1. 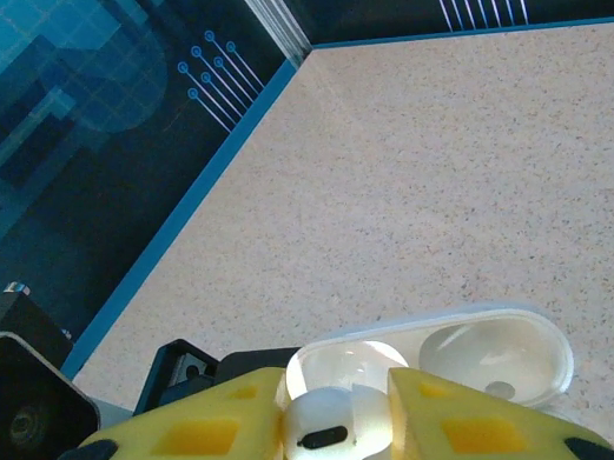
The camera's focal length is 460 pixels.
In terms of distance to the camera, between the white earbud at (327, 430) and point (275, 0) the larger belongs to point (275, 0).
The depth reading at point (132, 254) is 763 mm.
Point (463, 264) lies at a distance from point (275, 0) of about 611 mm.
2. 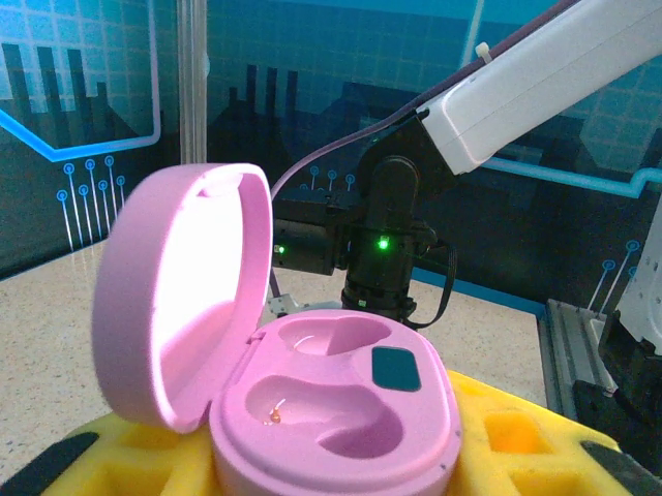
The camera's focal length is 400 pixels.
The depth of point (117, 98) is 664 mm.
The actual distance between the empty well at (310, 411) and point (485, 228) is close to 669 mm.
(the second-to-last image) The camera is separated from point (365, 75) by 687 mm.
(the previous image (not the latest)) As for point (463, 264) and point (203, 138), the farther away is point (203, 138).
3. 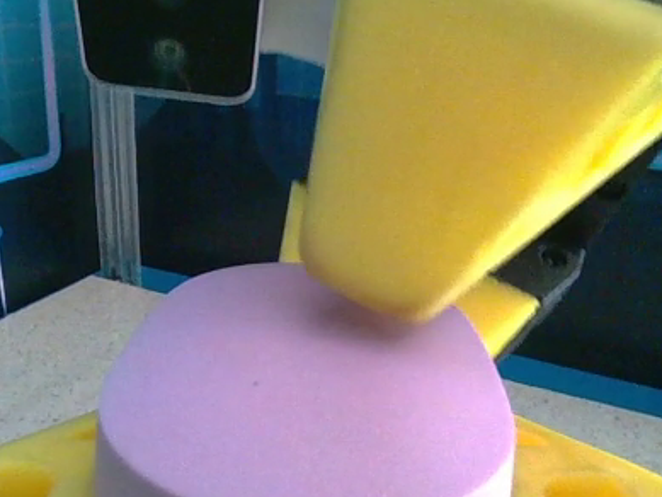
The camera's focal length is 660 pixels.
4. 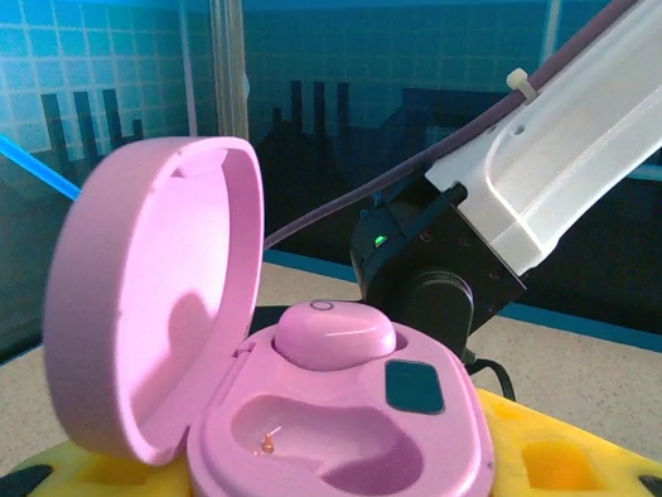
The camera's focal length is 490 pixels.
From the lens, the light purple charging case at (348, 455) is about 71 mm away.
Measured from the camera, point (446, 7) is 649 mm away.
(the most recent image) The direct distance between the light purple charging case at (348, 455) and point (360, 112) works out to 728 mm.
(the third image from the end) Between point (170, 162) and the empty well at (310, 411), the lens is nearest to the empty well at (310, 411).
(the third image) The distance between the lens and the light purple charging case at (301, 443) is 53 mm.
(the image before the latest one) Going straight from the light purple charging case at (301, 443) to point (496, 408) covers 20 mm.
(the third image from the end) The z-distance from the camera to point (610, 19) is 240 mm.
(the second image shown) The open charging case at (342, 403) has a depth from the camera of 72 mm.
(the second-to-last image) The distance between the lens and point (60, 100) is 736 mm.
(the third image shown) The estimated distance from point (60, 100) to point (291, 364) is 760 mm.
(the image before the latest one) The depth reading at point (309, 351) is 68 mm.
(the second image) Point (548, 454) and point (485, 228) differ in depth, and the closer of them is point (548, 454).
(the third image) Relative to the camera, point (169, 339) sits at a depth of 68 mm.
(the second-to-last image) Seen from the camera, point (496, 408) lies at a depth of 62 mm.
